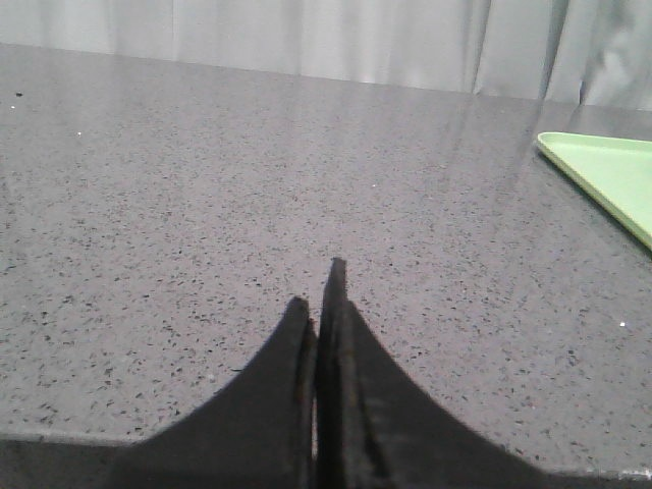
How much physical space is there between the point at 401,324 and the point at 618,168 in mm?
358

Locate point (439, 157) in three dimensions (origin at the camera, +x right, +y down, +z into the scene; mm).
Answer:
(106, -61, 470)

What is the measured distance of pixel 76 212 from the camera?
30.9 centimetres

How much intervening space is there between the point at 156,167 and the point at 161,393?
0.229 meters

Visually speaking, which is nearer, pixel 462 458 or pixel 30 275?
pixel 462 458

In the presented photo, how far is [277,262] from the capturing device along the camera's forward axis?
0.280 metres

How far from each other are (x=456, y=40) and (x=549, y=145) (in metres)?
0.276

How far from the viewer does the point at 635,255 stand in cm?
32.9

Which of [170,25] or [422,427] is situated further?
[170,25]

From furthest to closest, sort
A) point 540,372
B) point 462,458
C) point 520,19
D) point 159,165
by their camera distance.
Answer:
1. point 520,19
2. point 159,165
3. point 540,372
4. point 462,458

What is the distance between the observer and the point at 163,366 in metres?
0.203

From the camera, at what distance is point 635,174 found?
1.550 feet

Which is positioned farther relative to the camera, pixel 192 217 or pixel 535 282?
pixel 192 217

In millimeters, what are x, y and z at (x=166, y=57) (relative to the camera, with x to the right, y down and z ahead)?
(-235, -240, 735)

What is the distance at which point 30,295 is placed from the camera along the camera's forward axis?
0.234 metres

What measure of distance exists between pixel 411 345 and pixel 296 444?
0.555ft

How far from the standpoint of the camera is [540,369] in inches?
8.81

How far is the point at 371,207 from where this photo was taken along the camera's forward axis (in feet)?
1.170

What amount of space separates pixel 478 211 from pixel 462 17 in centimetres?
45.3

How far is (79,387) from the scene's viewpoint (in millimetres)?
190

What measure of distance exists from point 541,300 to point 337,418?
0.221m

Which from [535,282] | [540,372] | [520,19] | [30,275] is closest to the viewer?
[540,372]

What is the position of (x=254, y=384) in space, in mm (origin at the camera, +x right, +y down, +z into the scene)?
(-11, 26, 79)
